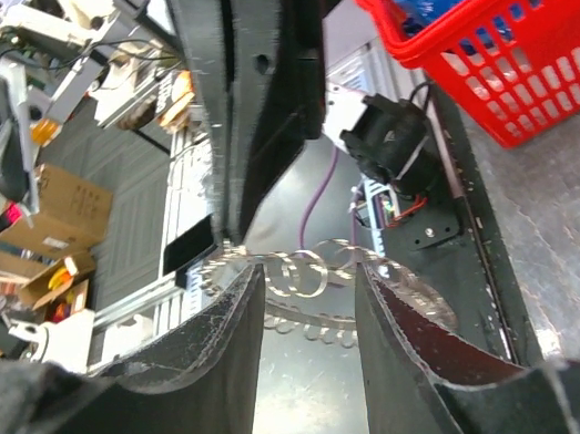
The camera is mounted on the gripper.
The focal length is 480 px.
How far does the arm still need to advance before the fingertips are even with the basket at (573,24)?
31 centimetres ahead.
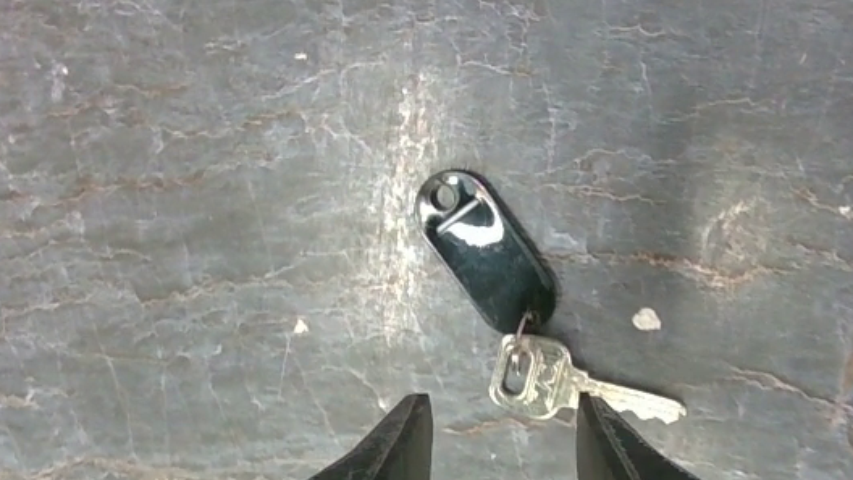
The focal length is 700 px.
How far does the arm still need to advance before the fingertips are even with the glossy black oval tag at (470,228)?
6 centimetres ahead.
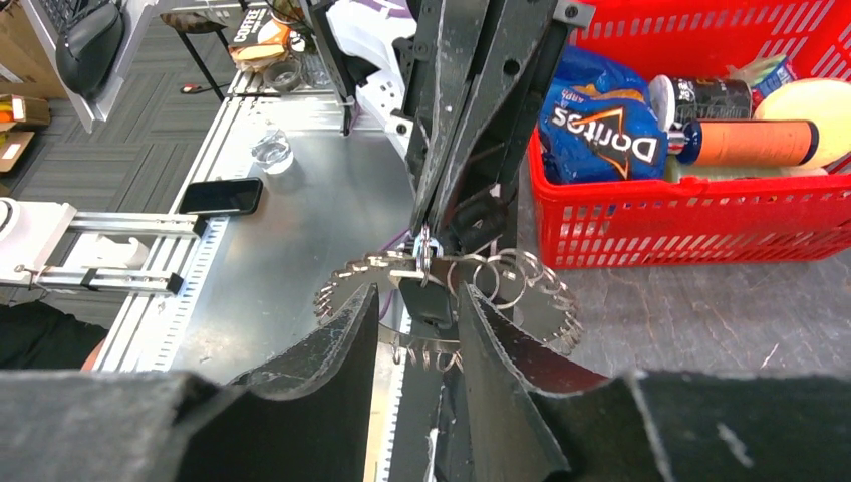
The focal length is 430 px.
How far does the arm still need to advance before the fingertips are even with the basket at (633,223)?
24 centimetres ahead.
